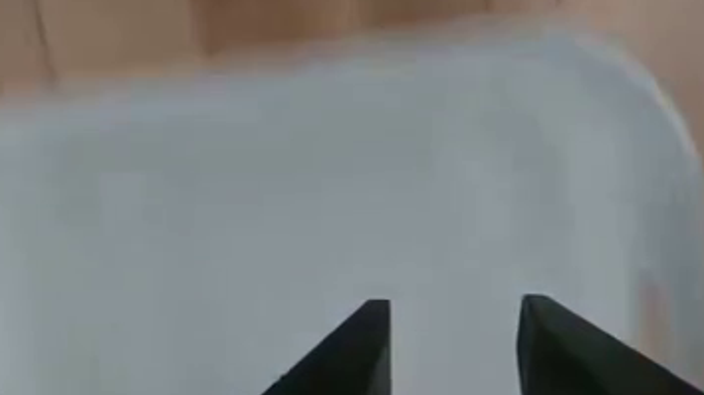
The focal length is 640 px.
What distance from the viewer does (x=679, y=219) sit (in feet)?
0.526

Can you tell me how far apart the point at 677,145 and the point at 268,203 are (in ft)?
0.358

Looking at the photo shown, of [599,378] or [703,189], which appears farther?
[703,189]

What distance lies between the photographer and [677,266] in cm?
16.3

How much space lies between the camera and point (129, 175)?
0.190 metres

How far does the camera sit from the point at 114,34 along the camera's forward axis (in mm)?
182

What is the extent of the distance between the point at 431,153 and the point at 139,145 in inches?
3.27

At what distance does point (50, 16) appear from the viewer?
18.5 centimetres

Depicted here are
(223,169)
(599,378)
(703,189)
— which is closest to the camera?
(599,378)

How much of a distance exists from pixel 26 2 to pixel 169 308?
0.095 m

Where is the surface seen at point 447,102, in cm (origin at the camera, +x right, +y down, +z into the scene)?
(2.5, -2.5, 16.7)

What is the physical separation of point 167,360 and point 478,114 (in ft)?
0.391

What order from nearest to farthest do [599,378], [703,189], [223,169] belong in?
[599,378] < [703,189] < [223,169]

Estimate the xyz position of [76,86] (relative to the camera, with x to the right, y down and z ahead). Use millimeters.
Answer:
(-78, -31, 188)

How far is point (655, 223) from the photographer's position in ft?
0.531

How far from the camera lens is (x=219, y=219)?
18.7 centimetres

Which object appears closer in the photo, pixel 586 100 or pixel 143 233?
pixel 586 100

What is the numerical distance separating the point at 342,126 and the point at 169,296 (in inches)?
2.92

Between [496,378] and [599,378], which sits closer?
[599,378]

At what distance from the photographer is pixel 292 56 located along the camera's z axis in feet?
0.568

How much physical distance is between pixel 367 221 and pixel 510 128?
0.046 meters

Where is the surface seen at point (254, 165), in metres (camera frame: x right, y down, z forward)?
(-0.027, -0.009, 0.181)

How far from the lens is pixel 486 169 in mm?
168
